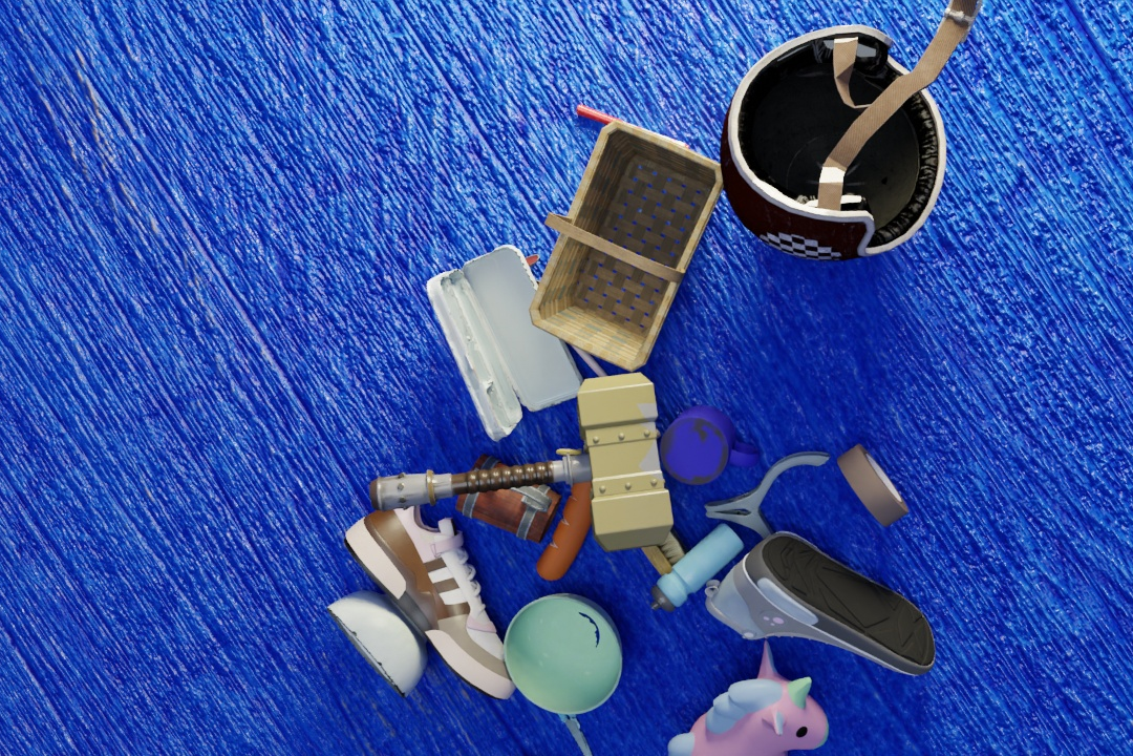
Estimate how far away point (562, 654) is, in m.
1.169
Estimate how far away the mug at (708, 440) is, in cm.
112.6
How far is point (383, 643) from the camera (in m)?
1.206
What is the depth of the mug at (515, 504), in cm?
118.2
